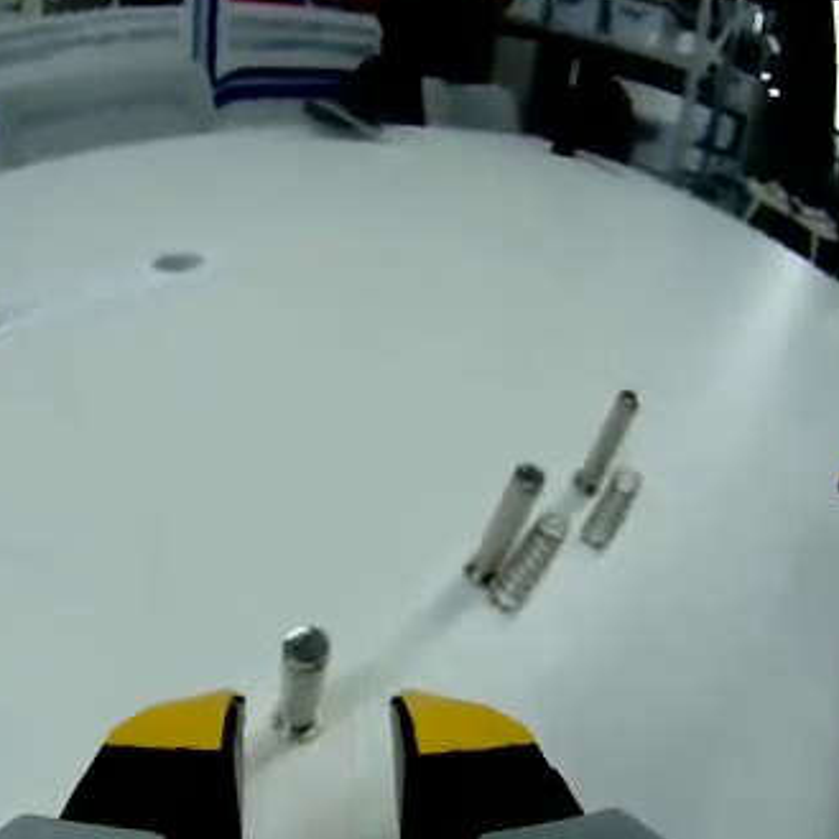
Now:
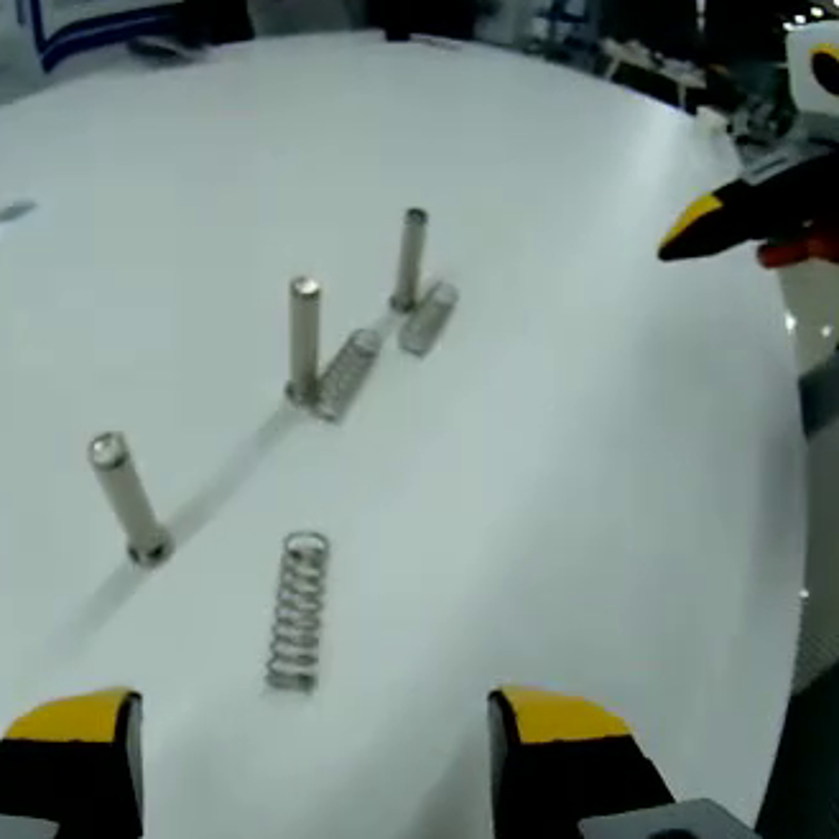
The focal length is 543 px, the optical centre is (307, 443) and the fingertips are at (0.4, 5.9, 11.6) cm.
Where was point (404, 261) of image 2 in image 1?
[602, 444]
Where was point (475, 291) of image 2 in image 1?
[653, 481]
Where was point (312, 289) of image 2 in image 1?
[535, 479]
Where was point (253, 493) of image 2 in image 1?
[417, 680]
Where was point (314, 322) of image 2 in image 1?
[525, 513]
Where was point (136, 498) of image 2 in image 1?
[314, 690]
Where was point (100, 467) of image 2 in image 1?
[295, 660]
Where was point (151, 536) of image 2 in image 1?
[304, 715]
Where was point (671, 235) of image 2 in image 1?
out of view
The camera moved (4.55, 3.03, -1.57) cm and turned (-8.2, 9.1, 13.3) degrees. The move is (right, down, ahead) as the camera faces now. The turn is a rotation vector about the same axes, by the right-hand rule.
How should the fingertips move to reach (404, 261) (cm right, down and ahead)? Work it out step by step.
In image 1: (602, 444)
Lens distortion: too large to triangulate
Depth by eye: about 26.0 cm
Right of the camera: about 4.9 cm
Down from the camera: about -9.2 cm
Offset = (right, down, depth) - fingertips = (4.9, -9.2, 26.0) - (0.4, 5.9, 11.6) = (4.5, -15.1, 14.4) cm
Between the fingers? no
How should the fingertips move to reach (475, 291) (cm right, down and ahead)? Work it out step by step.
In image 1: (653, 481)
Lens distortion: too large to triangulate
Depth by eye: about 29.8 cm
Right of the camera: about 9.8 cm
Down from the camera: about -8.9 cm
Offset = (right, down, depth) - fingertips = (9.8, -8.9, 29.8) - (0.4, 5.9, 11.6) = (9.4, -14.8, 18.2) cm
Between the fingers? no
